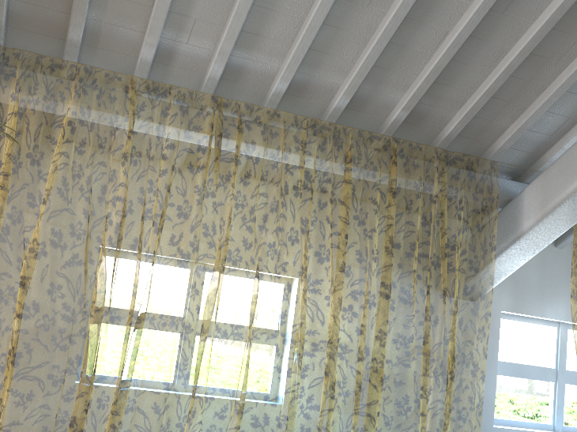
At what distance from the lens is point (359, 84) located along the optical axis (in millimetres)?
4409

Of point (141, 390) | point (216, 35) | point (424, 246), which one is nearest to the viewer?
point (216, 35)

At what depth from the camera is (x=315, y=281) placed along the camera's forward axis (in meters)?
10.0

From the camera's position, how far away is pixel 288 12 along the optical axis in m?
3.98

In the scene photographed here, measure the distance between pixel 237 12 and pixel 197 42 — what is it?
373mm

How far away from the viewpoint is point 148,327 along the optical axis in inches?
381

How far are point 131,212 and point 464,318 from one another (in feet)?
16.5

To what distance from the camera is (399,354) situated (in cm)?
995

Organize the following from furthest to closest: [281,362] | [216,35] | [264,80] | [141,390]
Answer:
1. [281,362]
2. [141,390]
3. [264,80]
4. [216,35]

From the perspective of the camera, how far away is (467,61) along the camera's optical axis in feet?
14.3

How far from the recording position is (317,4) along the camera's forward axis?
3875 mm

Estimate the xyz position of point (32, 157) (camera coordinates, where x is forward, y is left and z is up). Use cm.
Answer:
(1012, 374, 86)

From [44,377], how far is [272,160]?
432 cm

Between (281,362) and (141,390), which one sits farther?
(281,362)

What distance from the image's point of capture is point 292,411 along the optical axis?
43.1 feet

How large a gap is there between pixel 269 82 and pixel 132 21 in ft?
3.09

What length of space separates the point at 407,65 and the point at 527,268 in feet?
8.27

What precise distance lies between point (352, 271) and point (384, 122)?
218 inches

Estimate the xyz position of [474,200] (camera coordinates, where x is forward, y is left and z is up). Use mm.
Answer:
(10387, -2731, 224)

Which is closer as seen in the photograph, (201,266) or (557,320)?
(557,320)

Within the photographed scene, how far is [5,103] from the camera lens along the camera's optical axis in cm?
996

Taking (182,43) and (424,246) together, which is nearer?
(182,43)

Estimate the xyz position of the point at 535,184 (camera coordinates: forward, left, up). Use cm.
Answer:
(492, -172, 22)
